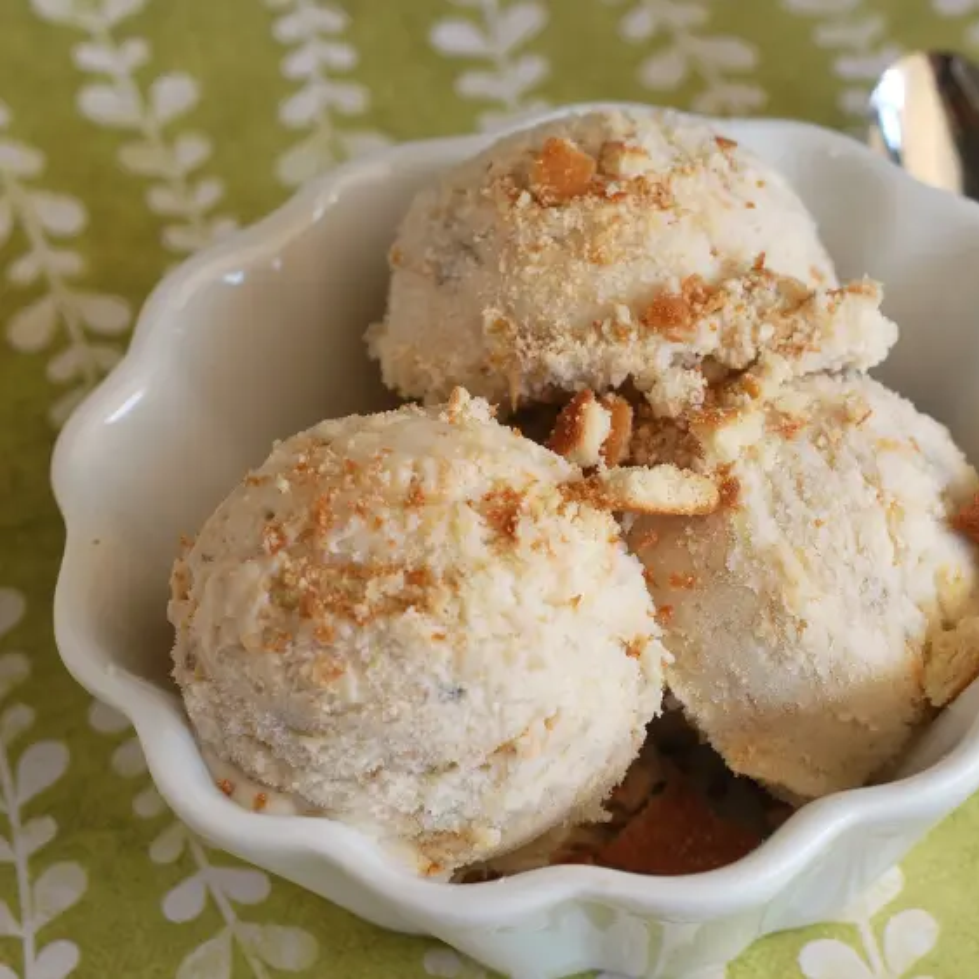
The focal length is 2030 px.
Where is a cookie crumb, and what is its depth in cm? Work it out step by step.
Location: (647, 491)
Opposite edges: (562, 487), (719, 494)
Size in pixels = sqrt((719 - 562)**2 + (494 - 487)**2) = 157 px
Physical size ~ 1.7 cm
Depth = focal length * physical size / size in pixels = 2030 * 1.7 / 157 = 22.0 cm
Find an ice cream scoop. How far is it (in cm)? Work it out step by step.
Location: (612, 272)
Opposite edges: (393, 272), (873, 287)
Size in pixels = sqrt((873 - 393)**2 + (287 - 272)**2) = 480 px
Physical size ~ 5.5 cm
Depth = focal length * physical size / size in pixels = 2030 * 5.5 / 480 = 23.3 cm
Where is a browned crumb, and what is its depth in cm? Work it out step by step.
Location: (677, 837)
Opposite edges: (599, 851), (757, 835)
Size in pixels = sqrt((757 - 599)**2 + (851 - 835)**2) = 159 px
Physical size ~ 1.9 cm
Depth = focal length * physical size / size in pixels = 2030 * 1.9 / 159 = 24.3 cm
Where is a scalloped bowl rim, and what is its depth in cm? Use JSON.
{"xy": [600, 885], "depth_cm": 20.2}
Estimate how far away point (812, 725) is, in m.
0.227
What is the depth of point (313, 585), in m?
0.209
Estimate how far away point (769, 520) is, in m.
0.226
